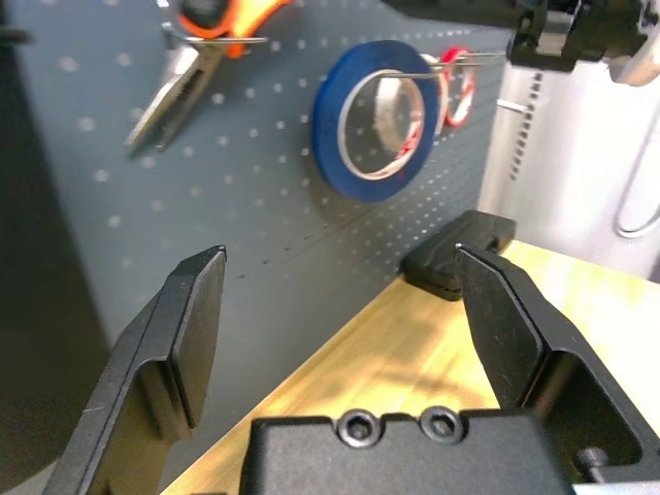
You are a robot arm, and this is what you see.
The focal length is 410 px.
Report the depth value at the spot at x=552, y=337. 84 millimeters
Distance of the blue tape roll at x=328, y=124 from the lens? 300 millimeters
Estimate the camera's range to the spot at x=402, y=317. 495 millimeters
